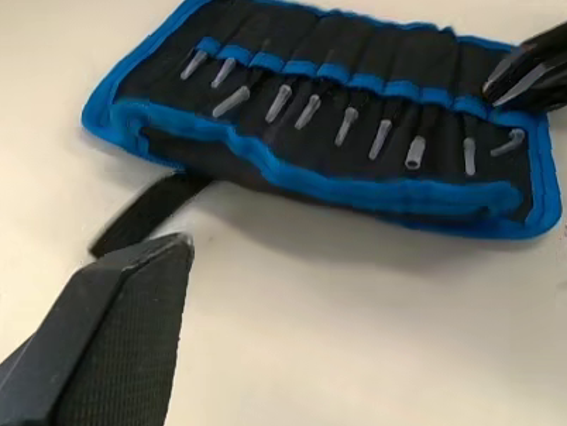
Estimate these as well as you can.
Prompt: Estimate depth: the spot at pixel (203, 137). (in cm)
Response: The camera is 23.5 centimetres from the spot at pixel (203, 137).

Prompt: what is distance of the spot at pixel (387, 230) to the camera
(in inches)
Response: 9.0 inches.

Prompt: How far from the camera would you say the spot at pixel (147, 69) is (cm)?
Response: Estimated at 26.8 centimetres.

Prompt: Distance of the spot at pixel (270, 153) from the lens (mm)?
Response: It's about 222 millimetres away.

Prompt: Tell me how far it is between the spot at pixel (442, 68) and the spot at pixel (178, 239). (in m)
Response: roughly 0.225 metres

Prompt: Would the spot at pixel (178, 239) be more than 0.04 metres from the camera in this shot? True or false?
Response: true

